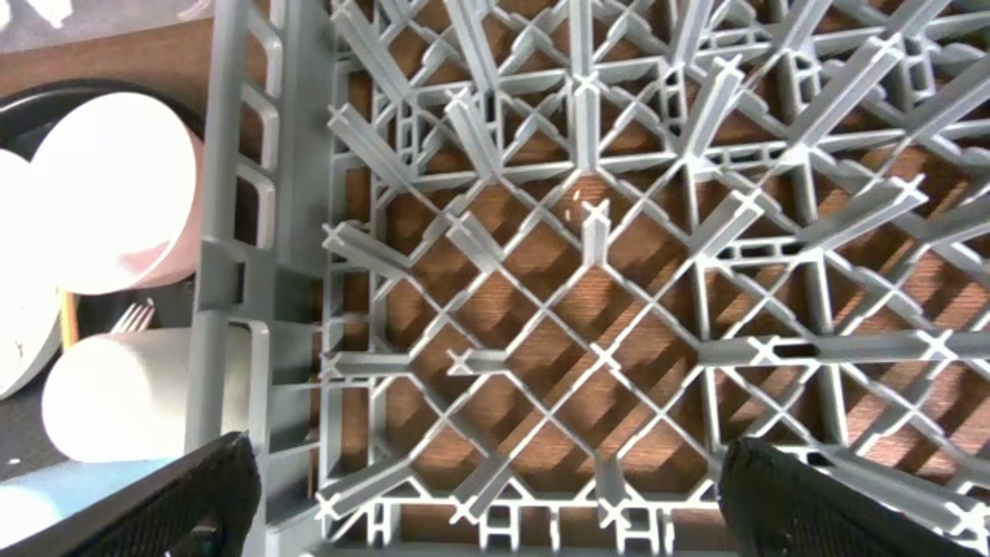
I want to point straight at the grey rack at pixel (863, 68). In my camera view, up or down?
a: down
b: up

b

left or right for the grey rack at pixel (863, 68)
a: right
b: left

a

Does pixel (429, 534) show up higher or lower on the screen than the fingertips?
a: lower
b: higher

a

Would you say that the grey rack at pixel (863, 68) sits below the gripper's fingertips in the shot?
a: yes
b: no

b

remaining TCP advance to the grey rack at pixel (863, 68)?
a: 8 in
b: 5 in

b

